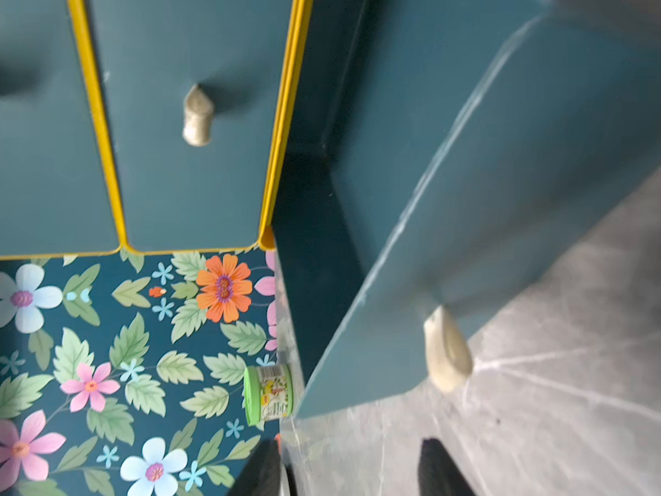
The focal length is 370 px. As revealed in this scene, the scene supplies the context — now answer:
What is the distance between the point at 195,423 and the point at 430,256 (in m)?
0.617

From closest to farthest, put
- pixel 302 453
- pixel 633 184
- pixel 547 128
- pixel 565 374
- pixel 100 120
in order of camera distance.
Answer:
pixel 547 128, pixel 633 184, pixel 565 374, pixel 100 120, pixel 302 453

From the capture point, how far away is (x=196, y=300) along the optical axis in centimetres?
61.2

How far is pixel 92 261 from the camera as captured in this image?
0.568 meters

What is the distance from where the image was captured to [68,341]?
1.815 ft

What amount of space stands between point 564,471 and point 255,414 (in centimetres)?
38.8

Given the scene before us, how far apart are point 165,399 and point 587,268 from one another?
0.623 meters

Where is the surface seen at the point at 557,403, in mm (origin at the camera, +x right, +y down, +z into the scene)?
(79, 50, 128)

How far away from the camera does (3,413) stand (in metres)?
0.520

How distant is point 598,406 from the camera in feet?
0.375

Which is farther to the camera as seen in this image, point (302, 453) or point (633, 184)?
point (302, 453)

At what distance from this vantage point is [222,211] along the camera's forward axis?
0.688 feet

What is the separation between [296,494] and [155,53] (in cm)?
45.1

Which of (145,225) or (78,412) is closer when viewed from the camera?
(145,225)

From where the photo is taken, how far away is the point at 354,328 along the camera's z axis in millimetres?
117

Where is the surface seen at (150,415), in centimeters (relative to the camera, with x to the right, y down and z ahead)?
(-27.9, 24.3, 58.1)

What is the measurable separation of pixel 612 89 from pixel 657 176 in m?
0.048

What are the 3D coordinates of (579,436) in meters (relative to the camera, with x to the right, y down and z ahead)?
(0.082, 0.058, 0.120)

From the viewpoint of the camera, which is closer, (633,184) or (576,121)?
(576,121)

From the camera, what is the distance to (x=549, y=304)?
130mm

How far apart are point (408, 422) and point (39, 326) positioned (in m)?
0.571

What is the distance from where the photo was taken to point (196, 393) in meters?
0.604

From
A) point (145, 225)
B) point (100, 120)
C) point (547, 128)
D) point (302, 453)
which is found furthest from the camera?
point (302, 453)
